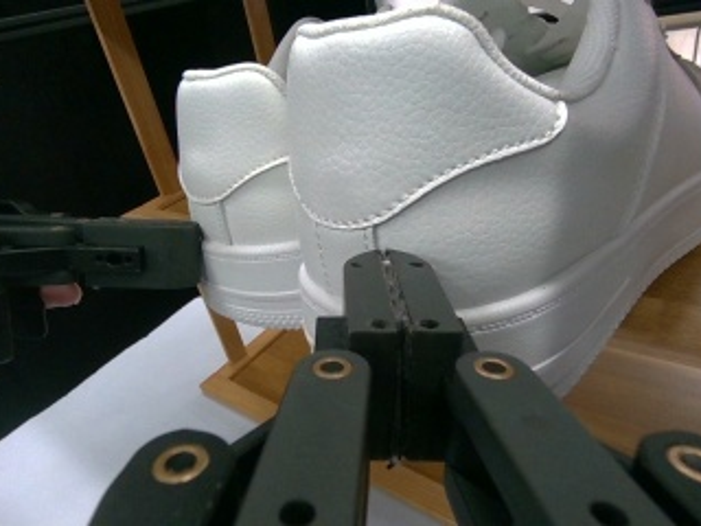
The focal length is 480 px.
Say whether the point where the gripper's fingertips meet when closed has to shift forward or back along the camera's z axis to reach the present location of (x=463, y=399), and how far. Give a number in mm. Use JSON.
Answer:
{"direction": "back", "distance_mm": 46}

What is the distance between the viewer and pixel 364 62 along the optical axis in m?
0.098

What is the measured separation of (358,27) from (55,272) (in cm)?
14.5

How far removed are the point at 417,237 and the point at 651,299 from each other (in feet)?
0.355

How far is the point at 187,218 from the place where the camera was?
342 millimetres

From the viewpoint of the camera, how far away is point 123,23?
12.77 inches

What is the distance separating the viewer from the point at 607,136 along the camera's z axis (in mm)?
128

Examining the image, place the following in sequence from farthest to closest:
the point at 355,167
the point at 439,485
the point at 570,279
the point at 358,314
the point at 439,485 > the point at 570,279 > the point at 355,167 > the point at 358,314

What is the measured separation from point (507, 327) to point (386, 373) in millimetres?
49

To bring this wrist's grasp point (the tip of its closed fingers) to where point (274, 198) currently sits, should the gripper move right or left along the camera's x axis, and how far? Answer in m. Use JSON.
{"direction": "left", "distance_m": 0.036}

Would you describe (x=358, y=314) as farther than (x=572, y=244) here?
No

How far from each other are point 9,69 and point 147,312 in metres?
0.634

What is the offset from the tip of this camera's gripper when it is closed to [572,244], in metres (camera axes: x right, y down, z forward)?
(0.055, -0.012, 0.022)

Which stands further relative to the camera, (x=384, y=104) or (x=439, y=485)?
(x=439, y=485)

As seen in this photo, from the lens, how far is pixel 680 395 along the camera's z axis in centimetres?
34.3

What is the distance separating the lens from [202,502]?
4.8cm

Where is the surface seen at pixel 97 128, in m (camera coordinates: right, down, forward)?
(-0.612, -0.326, 1.137)

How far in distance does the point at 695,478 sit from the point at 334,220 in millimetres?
105

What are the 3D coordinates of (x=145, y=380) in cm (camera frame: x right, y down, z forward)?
(-21.4, 12.2, 49.2)

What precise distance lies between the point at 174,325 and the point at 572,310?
51.3cm

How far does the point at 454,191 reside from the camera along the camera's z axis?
10.4 centimetres

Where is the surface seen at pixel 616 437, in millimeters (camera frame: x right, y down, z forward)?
(182, 119, 327)

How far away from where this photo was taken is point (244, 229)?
0.187 m

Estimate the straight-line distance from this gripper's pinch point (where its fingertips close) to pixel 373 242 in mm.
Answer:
15

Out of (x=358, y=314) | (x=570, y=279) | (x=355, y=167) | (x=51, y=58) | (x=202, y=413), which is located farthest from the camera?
(x=51, y=58)

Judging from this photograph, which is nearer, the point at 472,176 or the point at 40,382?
the point at 472,176

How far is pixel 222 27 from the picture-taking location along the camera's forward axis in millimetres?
1427
